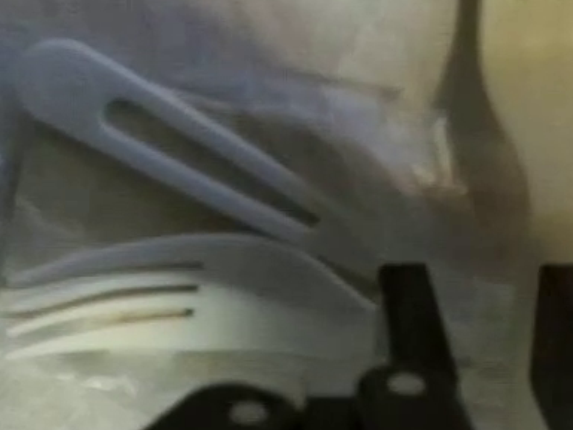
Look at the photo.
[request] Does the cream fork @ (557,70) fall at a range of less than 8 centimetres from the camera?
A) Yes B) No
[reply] B
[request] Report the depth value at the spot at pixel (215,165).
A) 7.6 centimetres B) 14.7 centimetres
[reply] B
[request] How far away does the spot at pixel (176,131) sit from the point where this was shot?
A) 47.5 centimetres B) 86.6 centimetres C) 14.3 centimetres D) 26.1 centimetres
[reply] C
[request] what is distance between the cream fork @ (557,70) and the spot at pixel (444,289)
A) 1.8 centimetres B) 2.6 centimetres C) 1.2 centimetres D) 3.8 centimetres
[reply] D
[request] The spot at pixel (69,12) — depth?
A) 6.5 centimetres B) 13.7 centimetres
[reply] B
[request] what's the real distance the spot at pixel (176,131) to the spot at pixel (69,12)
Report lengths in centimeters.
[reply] 2.0 centimetres.
